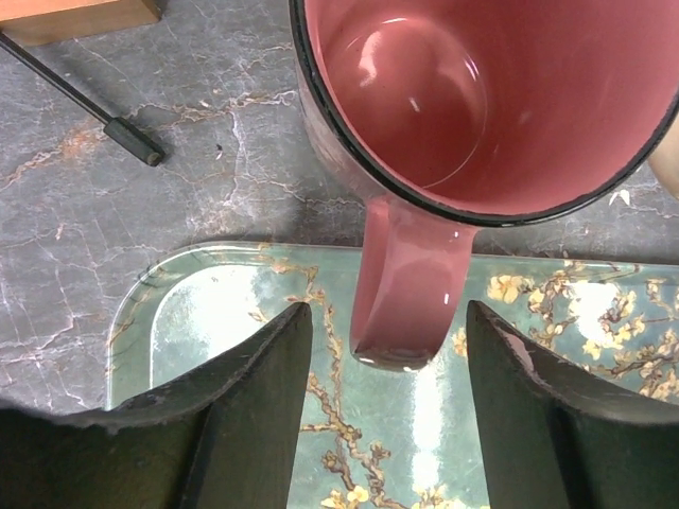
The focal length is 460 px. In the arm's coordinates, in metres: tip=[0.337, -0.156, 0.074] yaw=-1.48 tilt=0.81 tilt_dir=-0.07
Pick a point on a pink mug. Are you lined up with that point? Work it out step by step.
Pink mug: at (490, 106)
Spot straight below the gripper: (387, 313)
Offset right in the image ≈ 0.050 m
Offset up in the image ≈ 0.078 m
Image right, in the arm's axes = (cos(yaw), sin(yaw)) = (cos(-1.48), sin(-1.48)) = (0.091, -0.996)
Image up, in the arm's axes = (-sin(yaw), cos(yaw)) = (0.996, 0.091)
Move = offset right · image right + offset up · image up = 0.050 · (0.091, -0.996) + 0.078 · (0.996, 0.091) = (0.082, -0.043) m
New position = tip + move = (0.337, -0.156) + (0.082, -0.043) = (0.419, -0.199) m
Length of the move = √(0.082² + (-0.043)²) = 0.093 m
Lined up (within 0.02 m)? 0.093 ≥ 0.02, so no
